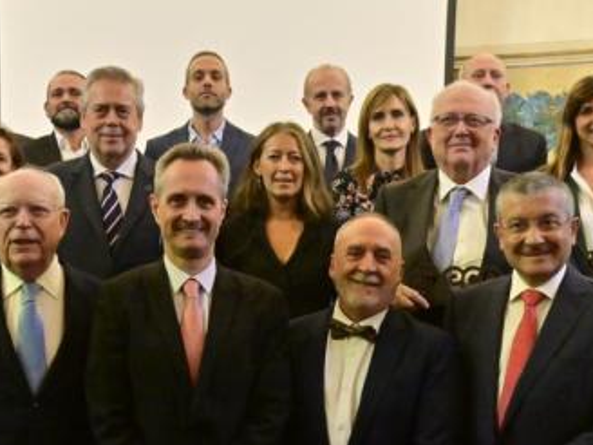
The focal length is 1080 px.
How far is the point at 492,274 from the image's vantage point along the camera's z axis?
2914 millimetres

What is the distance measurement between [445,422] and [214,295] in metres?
0.57

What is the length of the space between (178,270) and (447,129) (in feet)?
3.13

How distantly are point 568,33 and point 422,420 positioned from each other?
6.25 meters

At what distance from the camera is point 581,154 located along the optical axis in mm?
3556

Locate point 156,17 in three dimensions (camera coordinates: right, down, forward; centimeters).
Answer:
(-99, -143, 777)

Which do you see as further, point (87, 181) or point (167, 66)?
point (167, 66)

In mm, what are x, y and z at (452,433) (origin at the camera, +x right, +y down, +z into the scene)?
(339, 459, 2330)

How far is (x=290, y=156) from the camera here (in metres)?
2.93

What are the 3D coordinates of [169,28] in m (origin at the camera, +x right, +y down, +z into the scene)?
(-0.91, -1.36, 7.78)

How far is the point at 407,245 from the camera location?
300 centimetres

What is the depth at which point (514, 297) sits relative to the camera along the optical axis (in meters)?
2.43

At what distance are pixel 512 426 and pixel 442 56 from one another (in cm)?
569

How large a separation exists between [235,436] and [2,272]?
2.16 feet

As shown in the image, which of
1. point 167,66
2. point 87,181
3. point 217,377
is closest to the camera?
point 217,377

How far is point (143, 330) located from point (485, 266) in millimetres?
1037

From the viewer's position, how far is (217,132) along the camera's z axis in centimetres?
450

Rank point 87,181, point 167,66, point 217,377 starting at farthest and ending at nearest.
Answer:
point 167,66
point 87,181
point 217,377

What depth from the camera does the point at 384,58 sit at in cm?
779

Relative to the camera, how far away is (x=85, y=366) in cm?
236

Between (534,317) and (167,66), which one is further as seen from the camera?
(167,66)

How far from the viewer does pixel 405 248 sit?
300cm

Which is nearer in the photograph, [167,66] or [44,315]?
[44,315]
